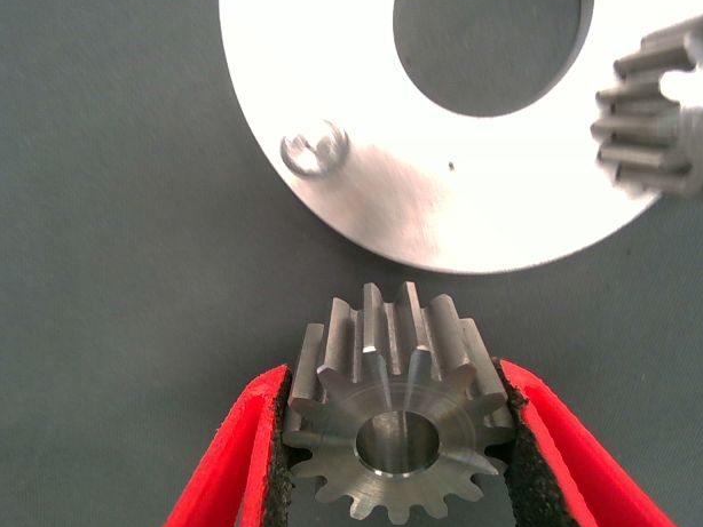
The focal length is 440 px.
Looking through the camera, the surface at x=269, y=466 is about 7 cm away.
The surface at x=333, y=486 appears at a camera distance of 9 cm.
From where the picture was taken, the surface at x=499, y=336 is about 15 cm away.
In camera coordinates, the surface at x=276, y=84 has a depth of 12 cm.
From where the picture was taken, the surface at x=373, y=54 is about 12 cm away.
